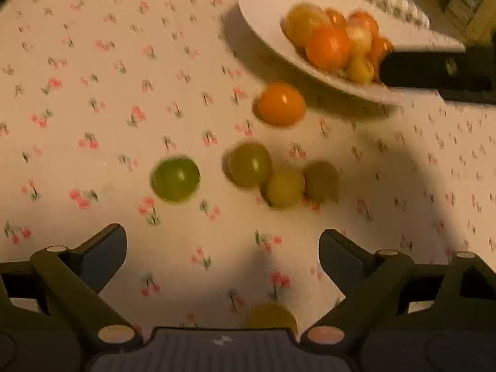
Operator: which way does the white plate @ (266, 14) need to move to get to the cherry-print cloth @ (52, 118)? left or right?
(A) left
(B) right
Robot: (A)
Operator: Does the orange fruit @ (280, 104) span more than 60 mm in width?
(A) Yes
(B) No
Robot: (B)
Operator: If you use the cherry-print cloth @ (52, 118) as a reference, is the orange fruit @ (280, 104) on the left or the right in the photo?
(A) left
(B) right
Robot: (B)
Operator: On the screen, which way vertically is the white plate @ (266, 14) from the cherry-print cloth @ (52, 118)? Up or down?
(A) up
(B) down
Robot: (A)
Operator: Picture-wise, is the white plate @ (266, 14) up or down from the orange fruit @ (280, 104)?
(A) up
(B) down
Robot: (A)
